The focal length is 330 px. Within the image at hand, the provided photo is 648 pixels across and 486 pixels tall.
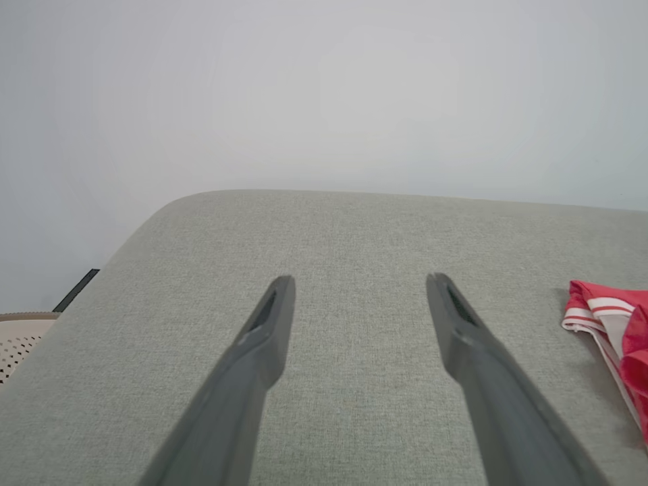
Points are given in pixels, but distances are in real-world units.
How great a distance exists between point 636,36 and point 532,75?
0.173 meters

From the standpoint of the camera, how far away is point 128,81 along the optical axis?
0.595 metres

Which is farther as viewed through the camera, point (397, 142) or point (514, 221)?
point (397, 142)

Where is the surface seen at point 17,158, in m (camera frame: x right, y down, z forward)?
(-0.587, -0.161, 0.661)

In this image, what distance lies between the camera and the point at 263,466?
0.685 feet

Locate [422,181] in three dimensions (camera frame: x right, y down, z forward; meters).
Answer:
(0.197, -0.125, 0.648)

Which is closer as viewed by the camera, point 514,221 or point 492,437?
point 492,437

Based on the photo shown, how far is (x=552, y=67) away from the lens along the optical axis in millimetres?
499

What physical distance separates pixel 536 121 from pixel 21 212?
3.347ft

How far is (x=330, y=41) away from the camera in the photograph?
1.720 feet

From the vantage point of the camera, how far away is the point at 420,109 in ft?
1.865

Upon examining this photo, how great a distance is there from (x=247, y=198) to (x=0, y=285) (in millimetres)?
561

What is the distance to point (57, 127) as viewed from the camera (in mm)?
644

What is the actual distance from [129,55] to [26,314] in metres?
0.500

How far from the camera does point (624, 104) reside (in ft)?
1.687

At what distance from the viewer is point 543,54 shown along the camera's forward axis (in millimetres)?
490

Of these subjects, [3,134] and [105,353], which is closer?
[105,353]

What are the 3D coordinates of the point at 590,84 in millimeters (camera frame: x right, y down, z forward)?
(461, -278, 505)

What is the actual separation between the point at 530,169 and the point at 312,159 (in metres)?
0.435

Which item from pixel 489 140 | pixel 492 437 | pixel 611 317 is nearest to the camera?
pixel 492 437

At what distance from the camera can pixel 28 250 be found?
72.6cm

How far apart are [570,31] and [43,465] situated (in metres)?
0.788

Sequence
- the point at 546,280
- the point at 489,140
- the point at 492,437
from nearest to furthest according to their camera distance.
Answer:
1. the point at 492,437
2. the point at 546,280
3. the point at 489,140
